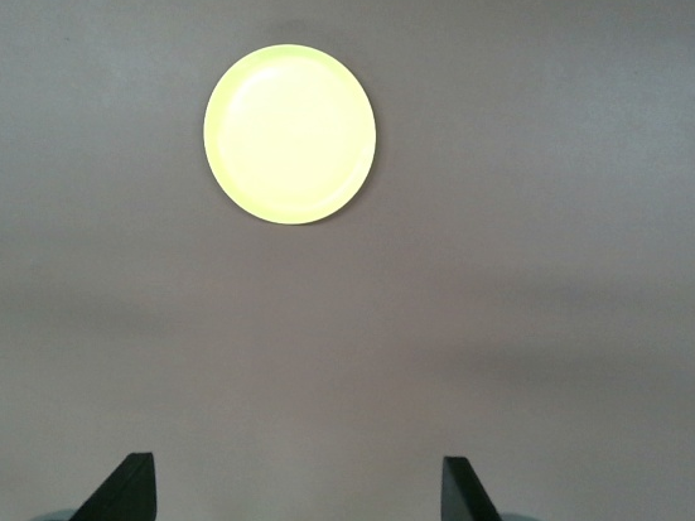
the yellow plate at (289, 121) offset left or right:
left: 3.6 centimeters
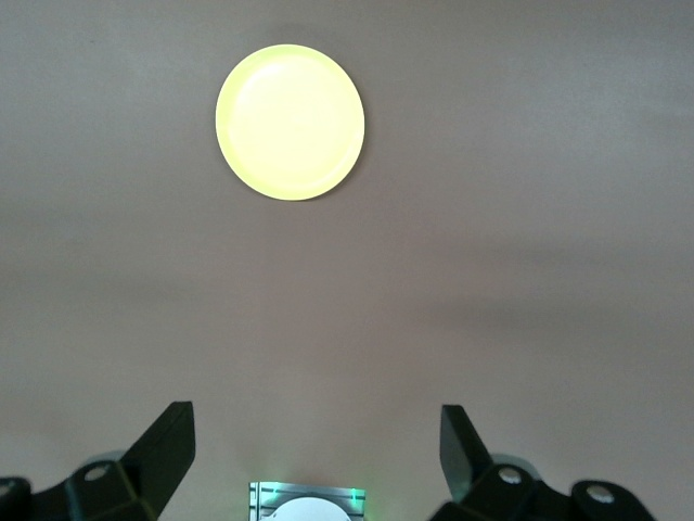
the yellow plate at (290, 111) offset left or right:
left: 6.1 centimeters
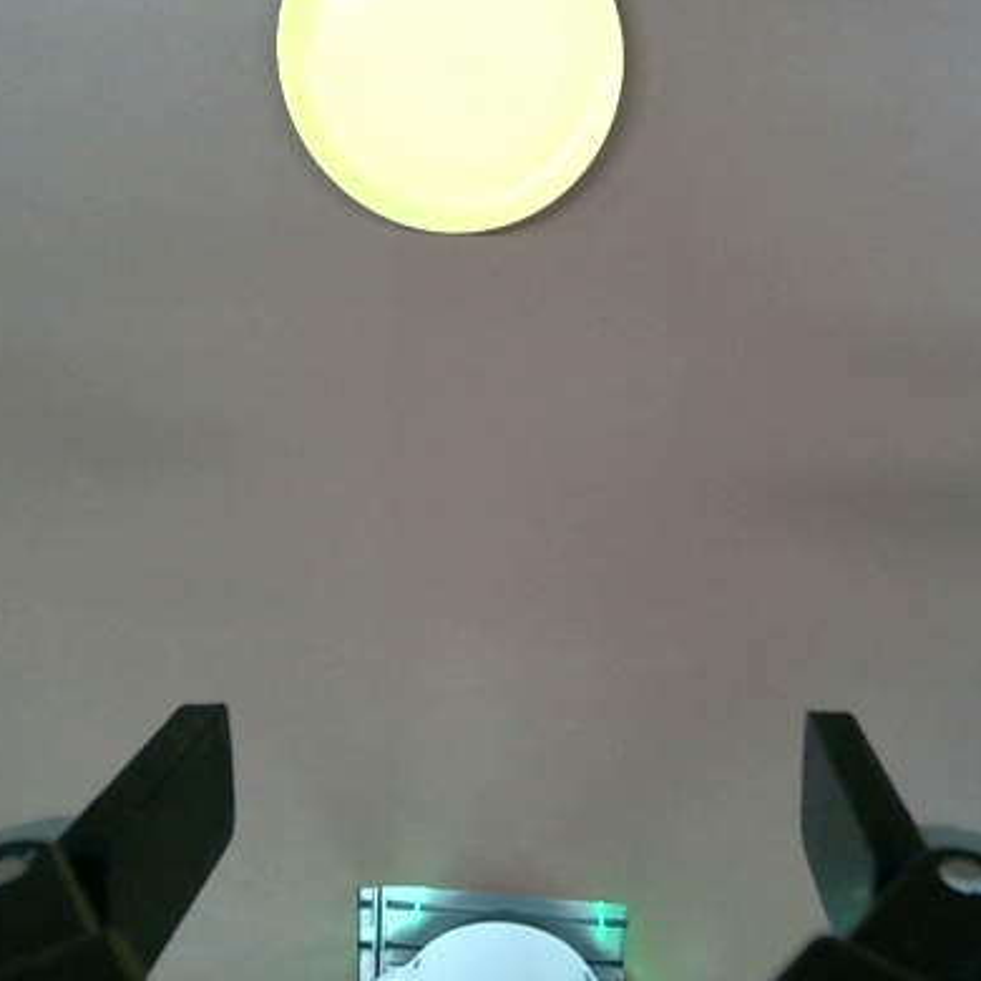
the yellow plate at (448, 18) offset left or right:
left: 6.3 centimeters
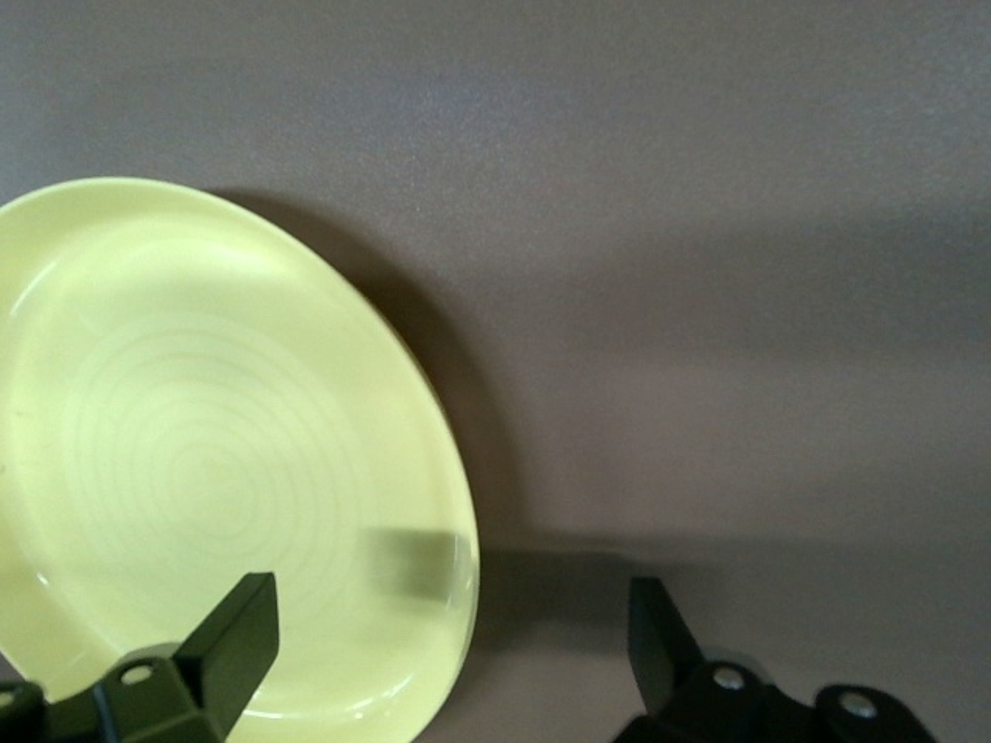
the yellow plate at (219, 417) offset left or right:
left: 7.0 centimeters
